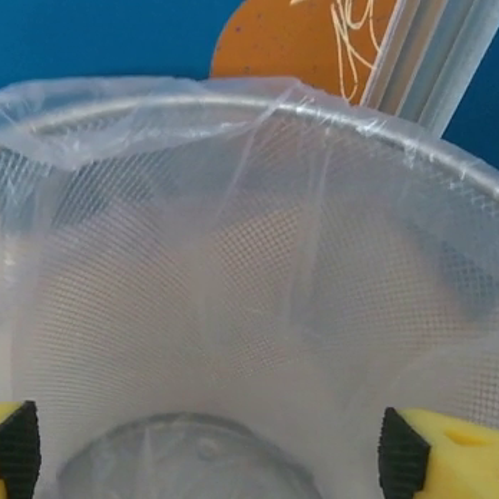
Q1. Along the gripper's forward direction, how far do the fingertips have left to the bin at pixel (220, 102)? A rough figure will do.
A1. About 15 centimeters

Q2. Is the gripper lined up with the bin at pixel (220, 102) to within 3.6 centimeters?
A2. Yes

